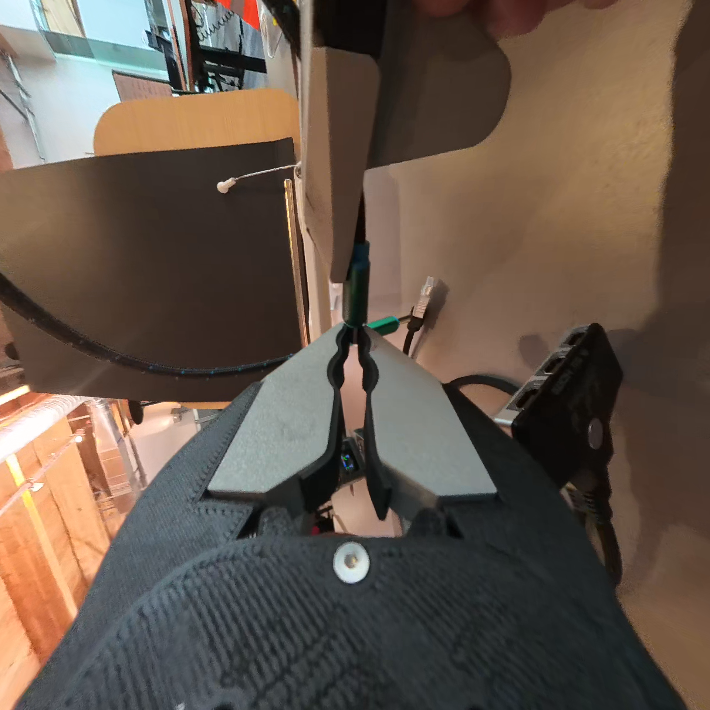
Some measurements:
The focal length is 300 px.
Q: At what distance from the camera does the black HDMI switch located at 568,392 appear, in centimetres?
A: 12.7 centimetres
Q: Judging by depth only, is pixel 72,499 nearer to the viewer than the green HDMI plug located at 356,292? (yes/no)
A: no
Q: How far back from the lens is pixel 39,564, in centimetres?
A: 323.7 centimetres
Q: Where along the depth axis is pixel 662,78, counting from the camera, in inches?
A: 5.1 inches
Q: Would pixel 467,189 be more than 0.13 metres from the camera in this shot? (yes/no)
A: yes
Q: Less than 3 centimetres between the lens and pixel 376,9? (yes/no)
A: no
